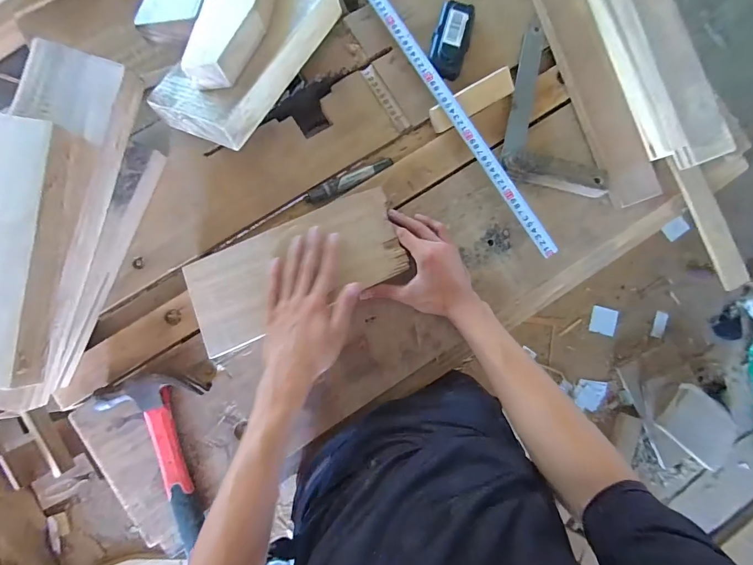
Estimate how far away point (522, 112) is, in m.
0.50
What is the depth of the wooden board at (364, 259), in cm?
45.5
